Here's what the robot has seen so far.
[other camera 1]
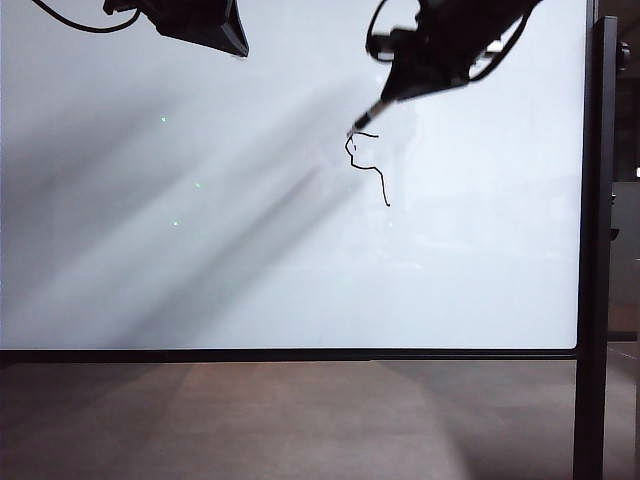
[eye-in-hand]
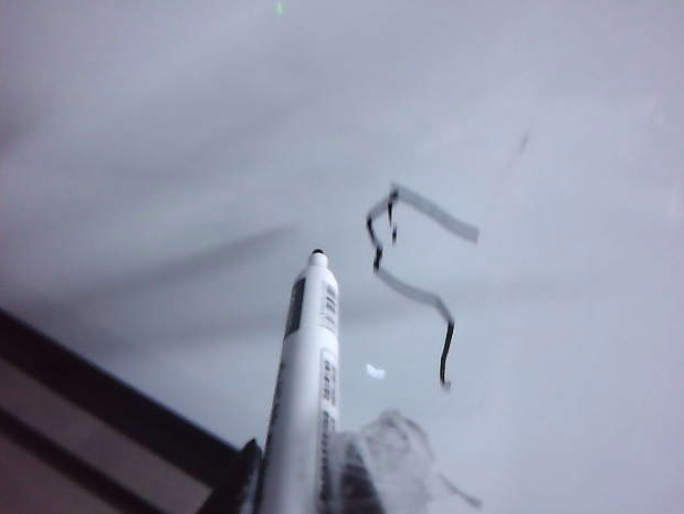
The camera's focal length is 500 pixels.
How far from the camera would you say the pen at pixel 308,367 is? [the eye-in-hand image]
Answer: around 4.7 in
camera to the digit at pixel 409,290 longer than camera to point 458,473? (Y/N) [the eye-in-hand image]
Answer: N
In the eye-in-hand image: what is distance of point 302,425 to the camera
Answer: around 4.0 in
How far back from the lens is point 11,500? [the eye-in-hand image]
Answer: around 15.8 in
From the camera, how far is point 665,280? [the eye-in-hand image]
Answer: around 7.0 in
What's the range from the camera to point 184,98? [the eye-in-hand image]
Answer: around 9.1 in
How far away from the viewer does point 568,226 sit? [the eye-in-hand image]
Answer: around 7.2 in
